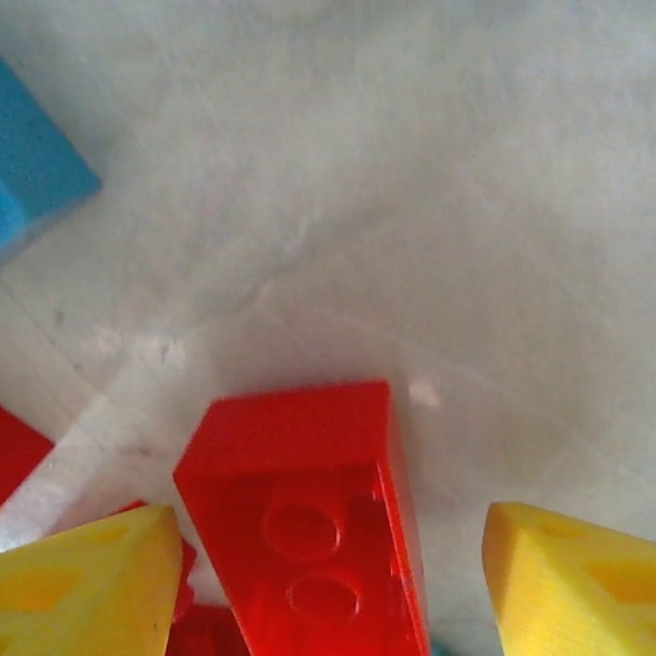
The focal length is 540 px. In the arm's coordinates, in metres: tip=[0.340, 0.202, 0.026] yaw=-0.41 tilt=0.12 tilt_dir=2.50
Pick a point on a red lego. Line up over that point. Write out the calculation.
Red lego: at (290, 477)
Going straight down, the gripper lands at: (330, 532)
Gap right in the image ≈ -0.004 m
Gap up in the image ≈ 0.020 m
Image right, in the arm's axes = (cos(yaw), sin(yaw)) = (cos(-0.41), sin(-0.41)) = (0.917, -0.399)
Image up, in the arm's axes = (-sin(yaw), cos(yaw)) = (0.399, 0.917)
Move = gap right × image right + gap up × image up = -0.004 × (0.917, -0.399) + 0.020 × (0.399, 0.917) = (0.004, 0.020) m
Goal = tip + move = (0.340, 0.202) + (0.004, 0.020) = (0.344, 0.222) m
Distance to move = √(0.004² + 0.020²) = 0.02040 m
Lined up already (within 0.02 m)? 0.02040 ≥ 0.02, so no
